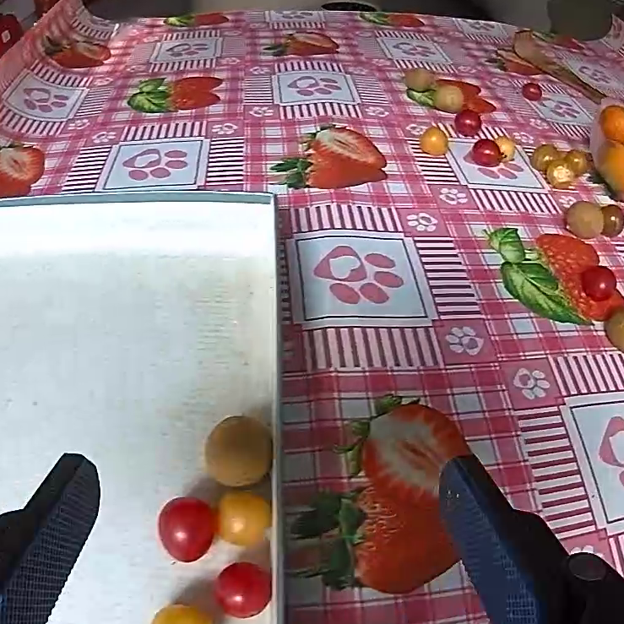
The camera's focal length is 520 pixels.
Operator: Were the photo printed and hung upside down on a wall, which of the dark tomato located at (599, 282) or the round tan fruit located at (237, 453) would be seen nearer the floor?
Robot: the dark tomato
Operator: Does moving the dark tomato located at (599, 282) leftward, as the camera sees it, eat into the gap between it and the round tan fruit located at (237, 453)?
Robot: yes
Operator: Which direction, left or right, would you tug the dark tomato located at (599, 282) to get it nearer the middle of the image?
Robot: left
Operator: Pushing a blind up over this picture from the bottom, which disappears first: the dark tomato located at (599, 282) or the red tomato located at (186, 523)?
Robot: the red tomato
